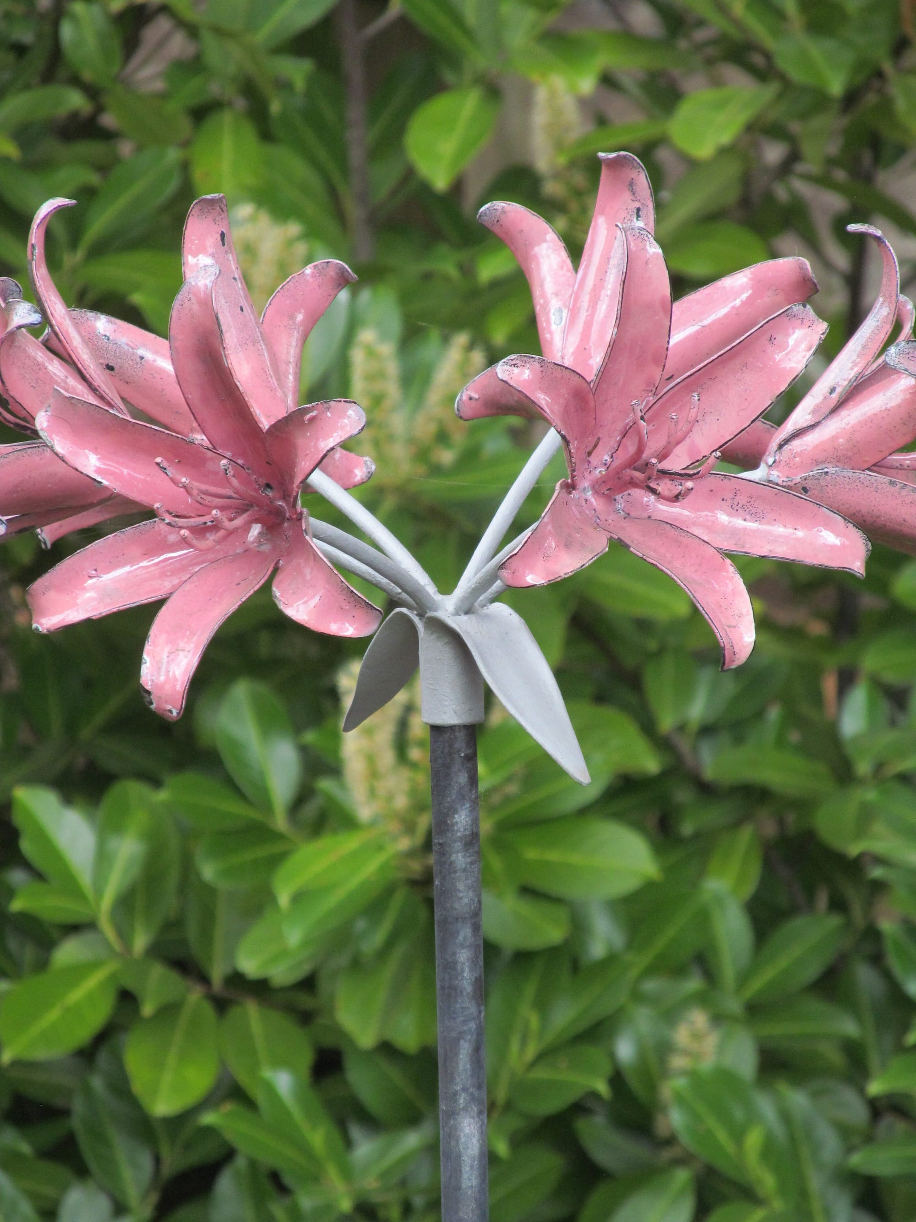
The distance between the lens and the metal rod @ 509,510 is 63.2 cm.
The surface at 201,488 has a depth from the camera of 58.5 cm.
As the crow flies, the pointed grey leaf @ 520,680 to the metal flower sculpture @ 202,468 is 12.6 cm.
